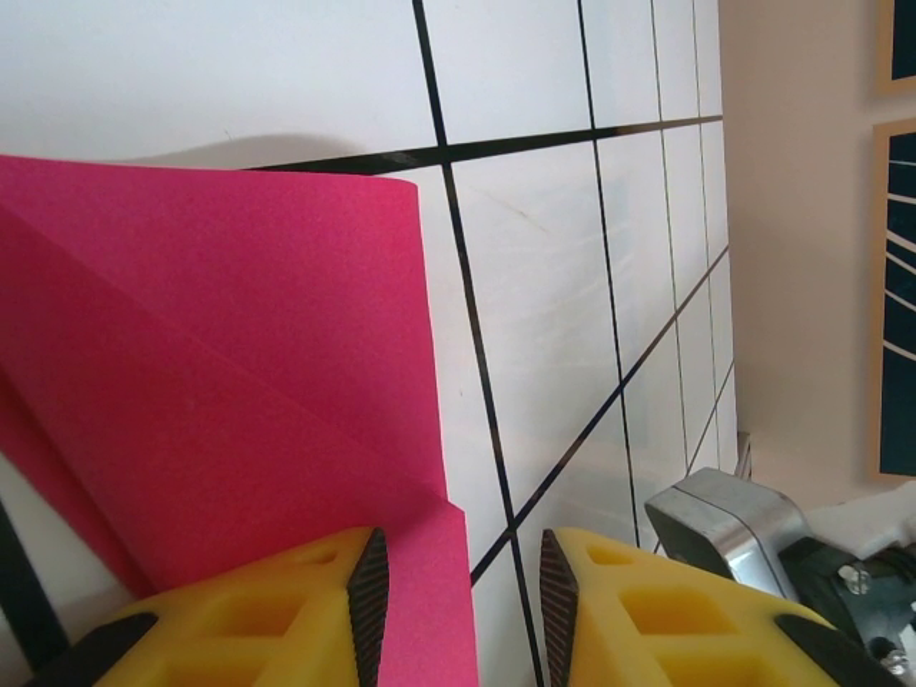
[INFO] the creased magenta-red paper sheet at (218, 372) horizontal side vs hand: left
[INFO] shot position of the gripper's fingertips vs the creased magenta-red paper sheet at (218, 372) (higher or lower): lower
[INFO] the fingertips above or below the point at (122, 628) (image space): above
